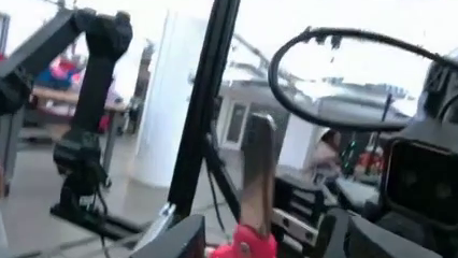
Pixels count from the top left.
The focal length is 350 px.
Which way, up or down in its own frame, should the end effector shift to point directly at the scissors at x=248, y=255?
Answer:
down
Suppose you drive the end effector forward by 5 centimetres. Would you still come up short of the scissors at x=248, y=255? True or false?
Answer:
false
